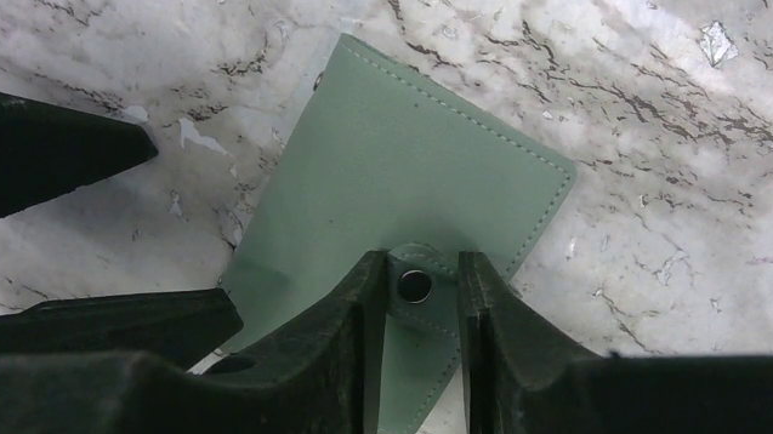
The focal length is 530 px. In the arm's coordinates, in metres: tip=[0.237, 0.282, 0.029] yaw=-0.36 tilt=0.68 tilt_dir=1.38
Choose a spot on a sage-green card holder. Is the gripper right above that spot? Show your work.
Sage-green card holder: pixel (411, 178)
Going straight down, the gripper lands at: (430, 251)
Offset right in the picture ≈ -0.006 m
Offset up in the picture ≈ 0.021 m
Picture right, in the arm's axes = (cos(yaw), sin(yaw)) = (cos(-0.36), sin(-0.36)) = (0.936, -0.352)
Picture up, in the arm's axes = (-sin(yaw), cos(yaw)) = (0.352, 0.936)
Move = offset right * picture right + offset up * picture up = -0.006 * (0.936, -0.352) + 0.021 * (0.352, 0.936) = (0.002, 0.022) m
Target = tip + move = (0.237, 0.282) + (0.002, 0.022) = (0.239, 0.304) m
Length of the move = sqrt(0.002^2 + 0.022^2) = 0.022 m
Lined up (within 0.02 m)? 0.022 >= 0.02, so no
